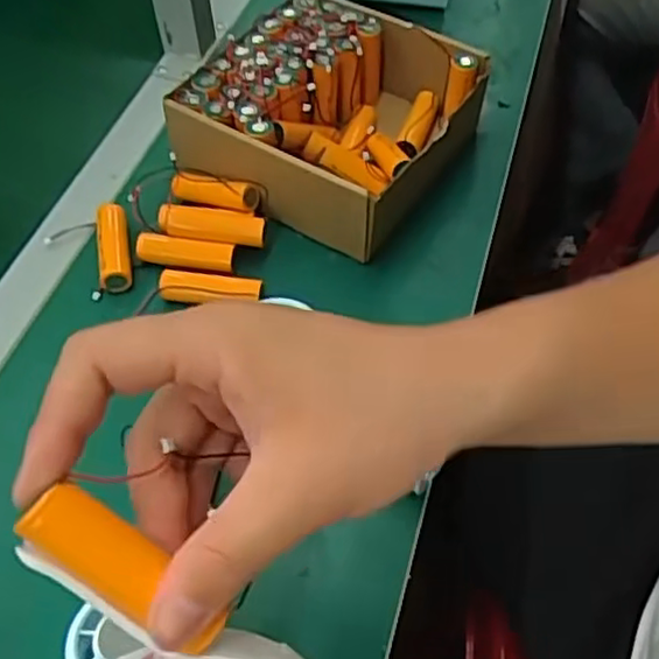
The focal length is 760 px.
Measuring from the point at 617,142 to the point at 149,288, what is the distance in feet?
3.97

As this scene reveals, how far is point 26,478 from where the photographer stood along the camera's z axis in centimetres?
23.5

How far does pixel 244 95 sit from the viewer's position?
575mm

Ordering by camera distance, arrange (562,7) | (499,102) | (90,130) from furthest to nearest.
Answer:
(562,7) → (90,130) → (499,102)

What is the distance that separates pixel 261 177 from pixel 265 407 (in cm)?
35.1

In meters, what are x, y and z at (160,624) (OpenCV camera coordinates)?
(-0.051, 0.089, 0.232)

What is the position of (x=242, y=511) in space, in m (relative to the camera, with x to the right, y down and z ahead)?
(-0.027, 0.057, 0.237)

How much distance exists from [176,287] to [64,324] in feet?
0.27

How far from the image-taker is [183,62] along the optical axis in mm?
710

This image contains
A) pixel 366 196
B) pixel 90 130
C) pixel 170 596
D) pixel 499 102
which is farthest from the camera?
pixel 90 130

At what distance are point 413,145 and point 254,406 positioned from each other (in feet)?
1.41

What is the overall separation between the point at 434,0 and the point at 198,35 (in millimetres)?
246

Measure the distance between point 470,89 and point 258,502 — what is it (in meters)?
0.48

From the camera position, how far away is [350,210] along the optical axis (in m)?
0.54

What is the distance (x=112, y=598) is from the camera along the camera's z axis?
0.798ft

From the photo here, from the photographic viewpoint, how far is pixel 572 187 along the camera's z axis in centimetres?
156.0

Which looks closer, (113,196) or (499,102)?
(113,196)

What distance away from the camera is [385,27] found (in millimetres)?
627

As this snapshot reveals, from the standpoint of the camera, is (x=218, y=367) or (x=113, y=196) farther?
(x=113, y=196)

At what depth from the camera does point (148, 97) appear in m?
0.66

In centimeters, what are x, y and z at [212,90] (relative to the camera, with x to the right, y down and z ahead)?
(-8.8, -18.1, 58.4)

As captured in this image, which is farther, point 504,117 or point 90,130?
point 90,130

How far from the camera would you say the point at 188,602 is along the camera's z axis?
0.769ft
